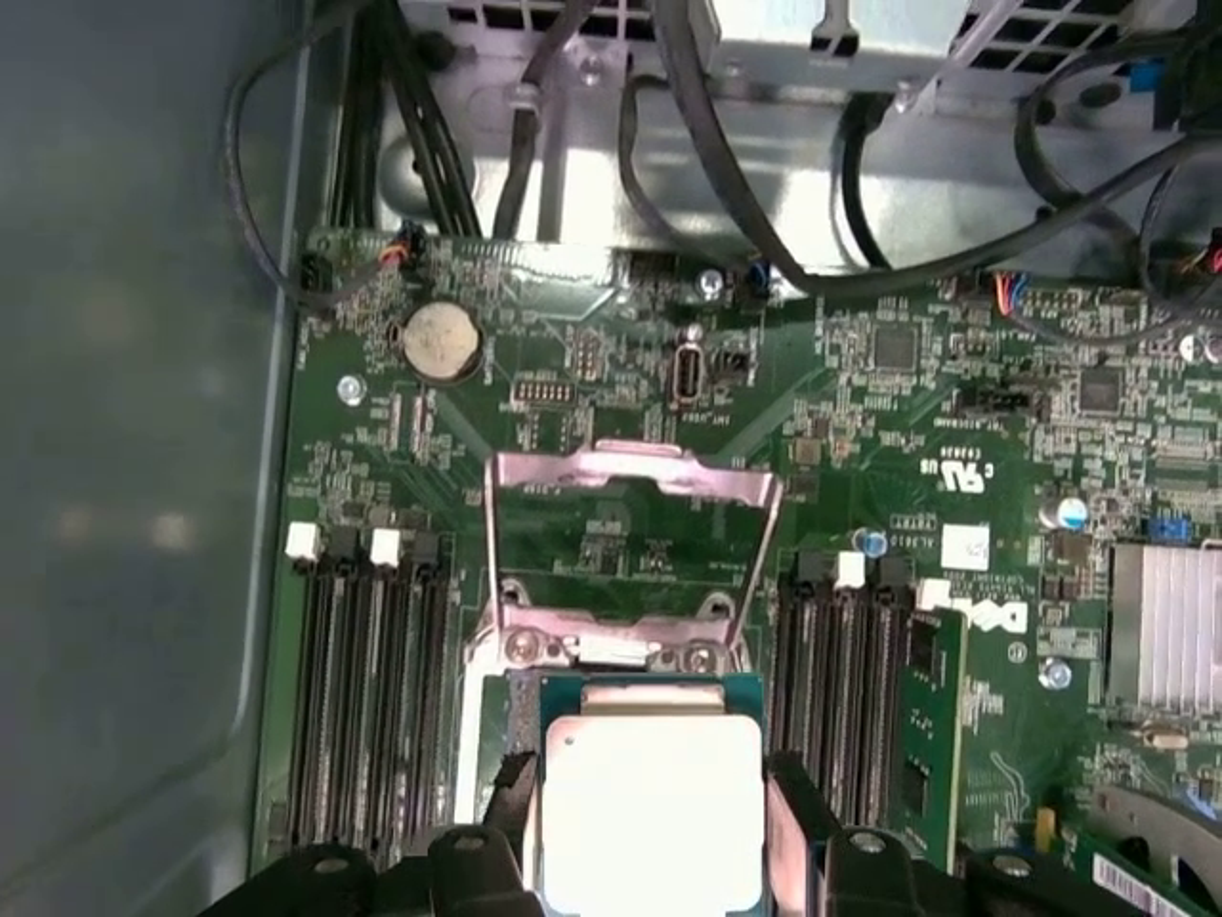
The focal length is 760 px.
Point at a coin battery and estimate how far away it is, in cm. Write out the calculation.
Pixel: (438, 341)
Edge pixels: (413, 368), (469, 312)
Apparent span = sqrt((469 - 413)^2 + (368 - 312)^2) = 79 px
Physical span ≈ 2.1 cm
Distance from the camera = focal length * physical span / apparent span = 760 * 2.1 / 79 = 20.2 cm
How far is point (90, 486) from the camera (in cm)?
13.0
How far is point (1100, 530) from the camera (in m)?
0.208
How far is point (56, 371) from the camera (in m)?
0.120
